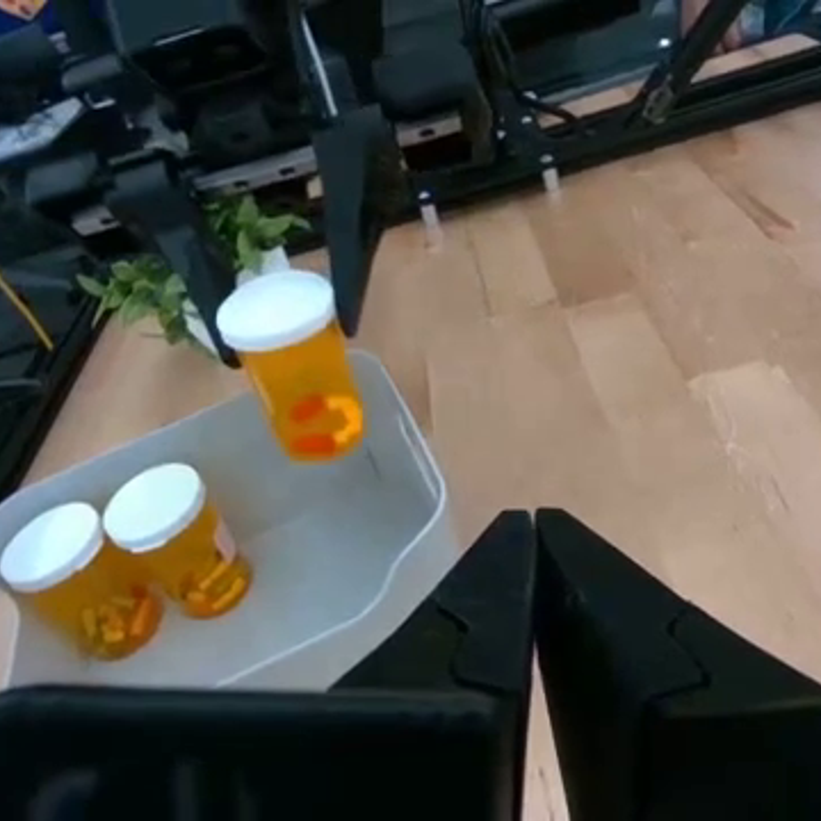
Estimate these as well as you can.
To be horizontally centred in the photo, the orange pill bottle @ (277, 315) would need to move right.
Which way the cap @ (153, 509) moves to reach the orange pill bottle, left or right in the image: right.
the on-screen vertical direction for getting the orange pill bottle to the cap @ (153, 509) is down
